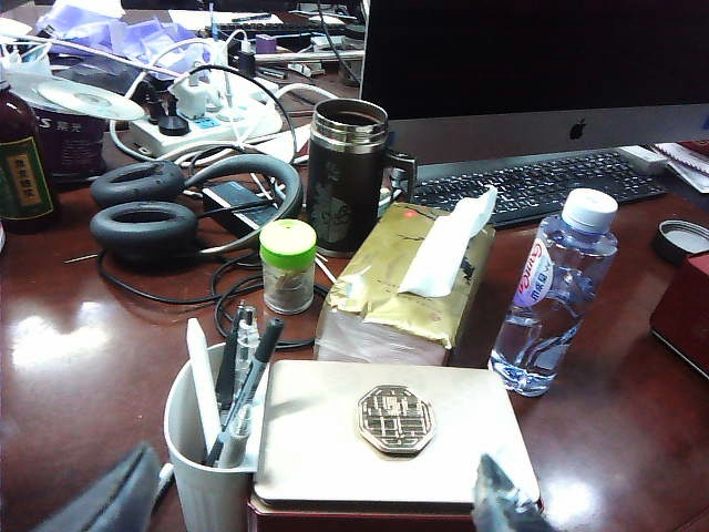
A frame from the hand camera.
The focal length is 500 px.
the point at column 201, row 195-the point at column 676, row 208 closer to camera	the point at column 201, row 195
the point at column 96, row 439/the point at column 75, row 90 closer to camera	the point at column 96, row 439
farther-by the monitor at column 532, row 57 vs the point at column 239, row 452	32.7 centimeters
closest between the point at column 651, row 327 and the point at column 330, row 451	the point at column 330, row 451
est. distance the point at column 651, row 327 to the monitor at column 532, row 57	32.6 centimeters
